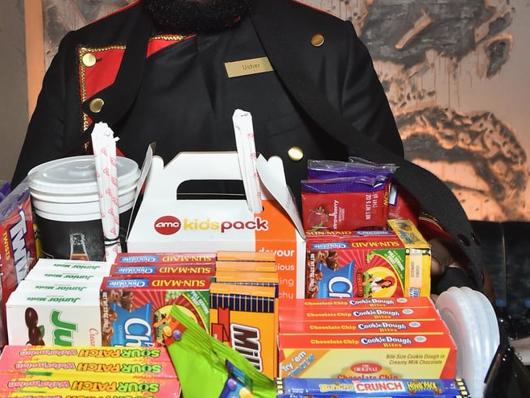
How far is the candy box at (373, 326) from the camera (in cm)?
72.9
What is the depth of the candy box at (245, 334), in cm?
72.1
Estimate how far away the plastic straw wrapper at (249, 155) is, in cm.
85.7
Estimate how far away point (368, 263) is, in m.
0.819
